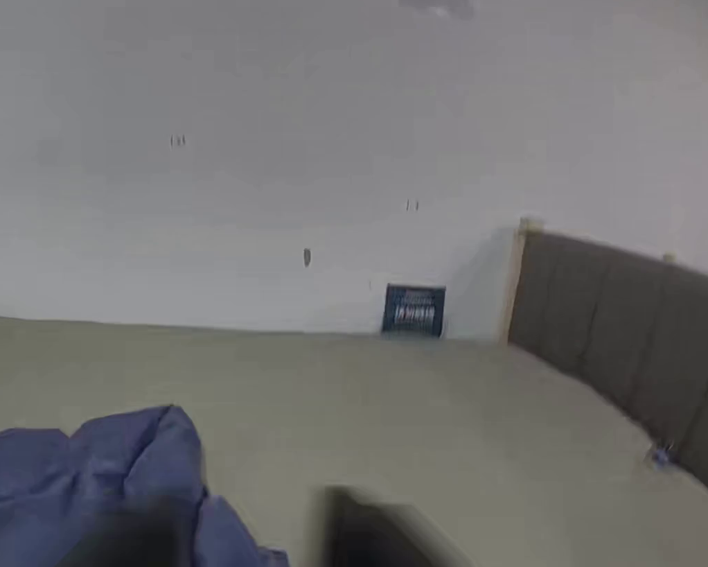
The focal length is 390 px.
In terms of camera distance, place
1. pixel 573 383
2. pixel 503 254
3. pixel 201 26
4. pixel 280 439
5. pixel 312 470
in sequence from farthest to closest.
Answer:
pixel 503 254 → pixel 201 26 → pixel 573 383 → pixel 280 439 → pixel 312 470

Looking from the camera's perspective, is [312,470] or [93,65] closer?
[312,470]

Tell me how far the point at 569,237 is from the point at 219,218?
85.5 centimetres

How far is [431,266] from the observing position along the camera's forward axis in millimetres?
1086

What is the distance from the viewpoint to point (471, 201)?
1074 millimetres

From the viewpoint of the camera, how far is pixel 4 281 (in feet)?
2.636

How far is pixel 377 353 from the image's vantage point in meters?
0.883

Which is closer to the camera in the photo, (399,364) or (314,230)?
(399,364)

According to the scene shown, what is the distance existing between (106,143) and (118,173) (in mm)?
90

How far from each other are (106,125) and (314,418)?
860 millimetres

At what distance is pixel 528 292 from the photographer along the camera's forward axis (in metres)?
0.992

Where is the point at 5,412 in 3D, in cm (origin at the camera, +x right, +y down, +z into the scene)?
(-50.5, 18.7, 39.6)

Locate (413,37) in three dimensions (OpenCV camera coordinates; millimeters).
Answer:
(192, -657, 944)

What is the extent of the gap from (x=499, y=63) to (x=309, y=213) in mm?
724

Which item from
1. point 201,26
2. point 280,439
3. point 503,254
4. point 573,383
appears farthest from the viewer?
point 503,254

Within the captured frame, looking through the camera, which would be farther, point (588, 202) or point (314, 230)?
point (588, 202)

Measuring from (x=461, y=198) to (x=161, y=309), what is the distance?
86.4cm

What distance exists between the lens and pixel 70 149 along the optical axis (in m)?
0.793

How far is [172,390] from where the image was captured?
0.579m

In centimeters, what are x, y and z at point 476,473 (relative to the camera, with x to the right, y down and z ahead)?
(17.2, 24.0, 46.9)

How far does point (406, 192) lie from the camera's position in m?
1.028

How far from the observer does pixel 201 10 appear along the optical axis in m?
0.802

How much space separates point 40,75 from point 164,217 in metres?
0.555
